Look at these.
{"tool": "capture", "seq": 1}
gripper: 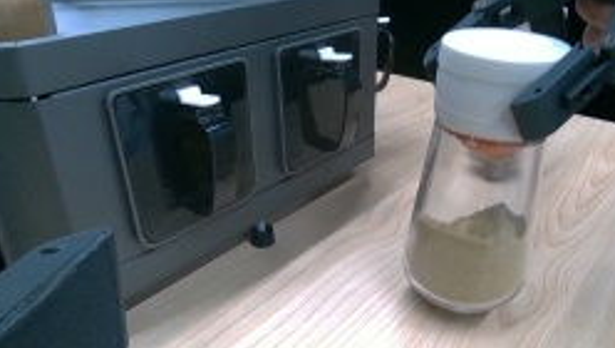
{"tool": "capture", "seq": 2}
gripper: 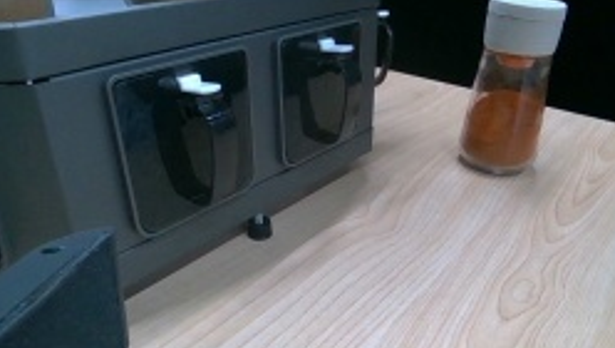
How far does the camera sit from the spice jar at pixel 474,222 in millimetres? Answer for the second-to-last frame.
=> It's about 241 millimeters away.
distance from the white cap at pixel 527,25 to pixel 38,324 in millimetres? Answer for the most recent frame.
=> That's roughly 369 millimeters.
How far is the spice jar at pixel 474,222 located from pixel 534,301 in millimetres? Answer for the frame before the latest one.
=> Just about 72 millimeters.
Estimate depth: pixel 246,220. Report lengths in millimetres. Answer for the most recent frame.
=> 314 millimeters.
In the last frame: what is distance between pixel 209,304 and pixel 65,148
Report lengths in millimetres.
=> Estimated: 99 millimeters.
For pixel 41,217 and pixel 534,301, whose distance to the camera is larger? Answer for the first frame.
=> Pixel 534,301 is deeper.
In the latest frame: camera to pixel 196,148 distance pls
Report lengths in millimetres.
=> That's 247 millimeters.
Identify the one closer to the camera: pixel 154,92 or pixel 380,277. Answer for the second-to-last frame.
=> The closer one is pixel 154,92.
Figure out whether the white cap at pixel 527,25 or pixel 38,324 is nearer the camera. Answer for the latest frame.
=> I'd say pixel 38,324.
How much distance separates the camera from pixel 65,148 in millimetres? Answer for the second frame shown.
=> Depth: 205 millimeters.
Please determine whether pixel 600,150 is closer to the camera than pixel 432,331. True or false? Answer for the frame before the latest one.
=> False
